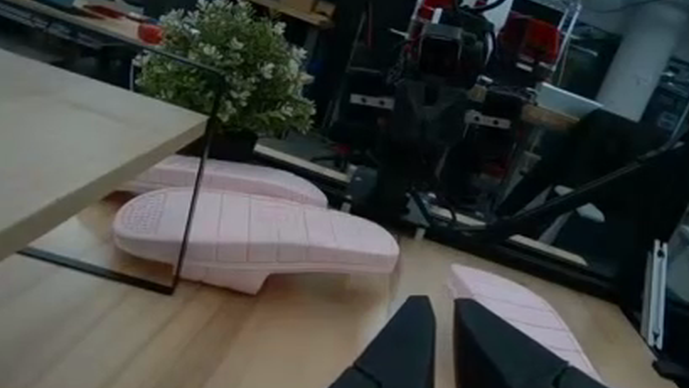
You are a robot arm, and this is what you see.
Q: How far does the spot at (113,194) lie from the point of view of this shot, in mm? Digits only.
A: 577
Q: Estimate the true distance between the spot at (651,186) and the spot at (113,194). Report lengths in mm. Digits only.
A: 663
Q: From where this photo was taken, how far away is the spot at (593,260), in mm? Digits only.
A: 852
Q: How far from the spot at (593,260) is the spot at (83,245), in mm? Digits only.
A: 733
